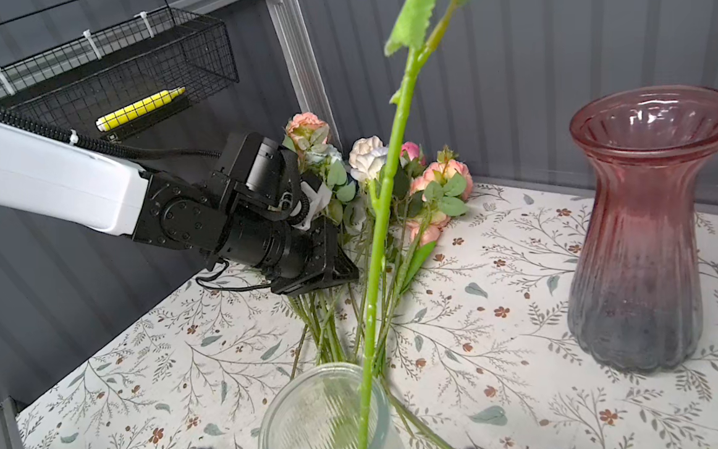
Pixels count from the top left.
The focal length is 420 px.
I want the one farther from the camera, the spot at (451, 235) or the spot at (404, 368). Answer: the spot at (451, 235)
I want the one farther from the camera, the spot at (90, 310) or the spot at (194, 372). Answer: the spot at (90, 310)
I want the one farther from the camera, the spot at (332, 245) or the spot at (640, 290). Answer: the spot at (332, 245)
